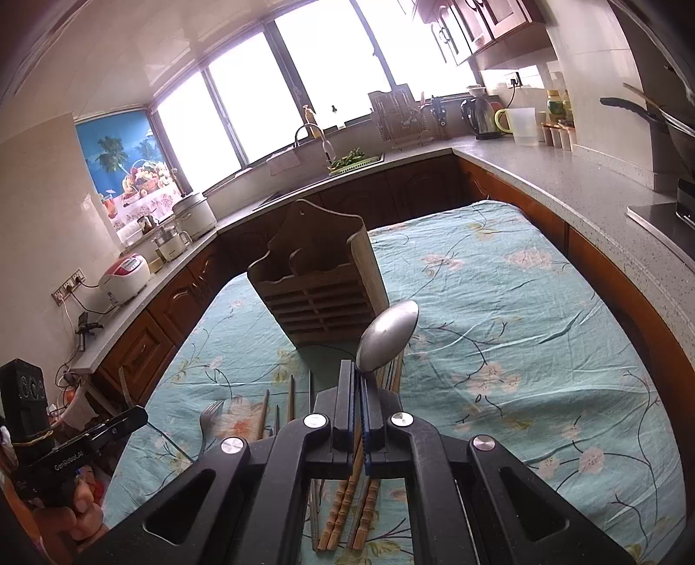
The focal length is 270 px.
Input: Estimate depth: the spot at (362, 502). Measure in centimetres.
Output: 16.7 centimetres
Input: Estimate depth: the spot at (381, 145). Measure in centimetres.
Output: 140.8 centimetres
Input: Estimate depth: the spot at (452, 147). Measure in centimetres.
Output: 98.0 centimetres
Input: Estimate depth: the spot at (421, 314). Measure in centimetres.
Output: 32.2 centimetres
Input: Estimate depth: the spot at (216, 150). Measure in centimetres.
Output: 164.5 centimetres
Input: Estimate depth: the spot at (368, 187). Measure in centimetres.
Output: 115.8 centimetres
